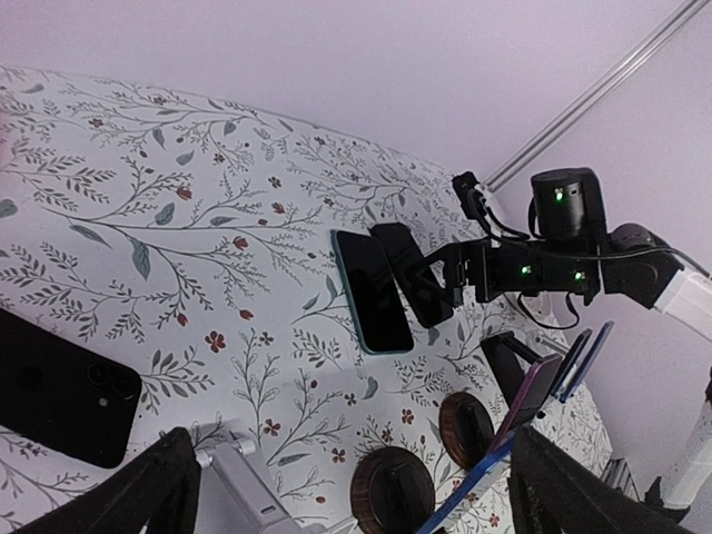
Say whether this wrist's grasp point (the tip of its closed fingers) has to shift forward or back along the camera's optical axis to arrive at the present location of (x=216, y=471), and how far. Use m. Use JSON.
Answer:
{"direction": "forward", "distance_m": 0.106}

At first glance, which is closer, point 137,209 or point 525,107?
point 137,209

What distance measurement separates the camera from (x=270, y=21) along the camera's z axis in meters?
0.38

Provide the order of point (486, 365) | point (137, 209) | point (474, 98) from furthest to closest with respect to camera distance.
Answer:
1. point (474, 98)
2. point (486, 365)
3. point (137, 209)

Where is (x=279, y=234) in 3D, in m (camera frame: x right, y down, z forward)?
(-0.074, -0.028, 0.385)

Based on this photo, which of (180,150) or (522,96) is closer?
(180,150)

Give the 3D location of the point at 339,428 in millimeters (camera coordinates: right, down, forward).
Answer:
(-10, 141, 300)

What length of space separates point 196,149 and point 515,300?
1.795 ft

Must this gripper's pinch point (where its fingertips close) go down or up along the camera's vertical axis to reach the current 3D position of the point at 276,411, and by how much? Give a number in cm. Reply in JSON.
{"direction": "down", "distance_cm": 6.4}

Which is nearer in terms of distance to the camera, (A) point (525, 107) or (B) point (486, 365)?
(B) point (486, 365)

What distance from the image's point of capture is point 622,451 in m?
0.62

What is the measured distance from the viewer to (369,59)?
0.48 meters

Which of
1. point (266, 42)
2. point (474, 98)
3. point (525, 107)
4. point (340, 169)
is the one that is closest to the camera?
point (266, 42)

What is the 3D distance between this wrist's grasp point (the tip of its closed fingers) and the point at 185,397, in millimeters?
193

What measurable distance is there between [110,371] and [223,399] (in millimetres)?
85

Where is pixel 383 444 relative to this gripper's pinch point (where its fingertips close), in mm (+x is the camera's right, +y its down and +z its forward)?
(28, 113, 222)

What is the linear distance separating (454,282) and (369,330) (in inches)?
3.89

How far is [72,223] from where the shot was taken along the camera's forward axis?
0.25 meters

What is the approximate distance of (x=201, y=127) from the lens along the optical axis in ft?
1.31

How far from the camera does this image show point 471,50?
1.698ft

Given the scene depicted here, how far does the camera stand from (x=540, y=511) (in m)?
0.07

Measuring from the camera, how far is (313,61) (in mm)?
454

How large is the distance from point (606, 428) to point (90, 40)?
1.11 m

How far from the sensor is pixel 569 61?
59.2 centimetres

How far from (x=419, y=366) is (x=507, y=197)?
634 mm

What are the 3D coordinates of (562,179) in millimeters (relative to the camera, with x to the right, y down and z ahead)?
(194, -76, 309)

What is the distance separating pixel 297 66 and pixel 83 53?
0.27 m
